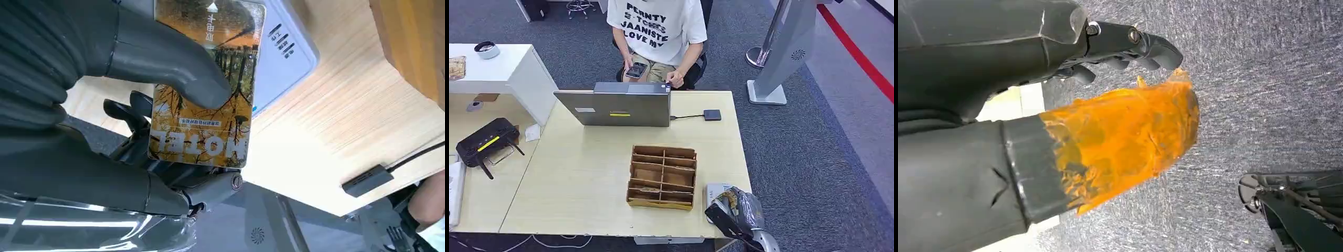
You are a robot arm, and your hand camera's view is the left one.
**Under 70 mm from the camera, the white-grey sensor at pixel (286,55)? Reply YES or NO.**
NO.

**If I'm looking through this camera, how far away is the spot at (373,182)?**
Around 427 mm.

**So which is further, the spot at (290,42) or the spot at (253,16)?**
The spot at (290,42).

